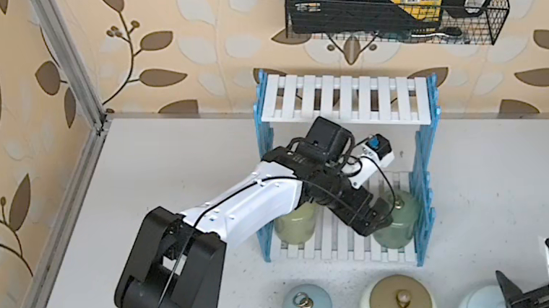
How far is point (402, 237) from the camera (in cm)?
97.7
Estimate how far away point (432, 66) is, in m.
1.165
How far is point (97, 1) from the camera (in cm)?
104.3
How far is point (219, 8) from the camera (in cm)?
104.7
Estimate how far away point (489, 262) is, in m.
0.999
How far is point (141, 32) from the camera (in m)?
1.099
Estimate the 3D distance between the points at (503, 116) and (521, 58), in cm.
17.0
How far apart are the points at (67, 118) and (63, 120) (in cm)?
1.0
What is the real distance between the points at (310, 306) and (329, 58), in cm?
54.6
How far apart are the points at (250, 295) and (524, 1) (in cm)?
76.4
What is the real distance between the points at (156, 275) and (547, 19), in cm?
90.6
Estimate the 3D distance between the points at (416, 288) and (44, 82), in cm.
81.5
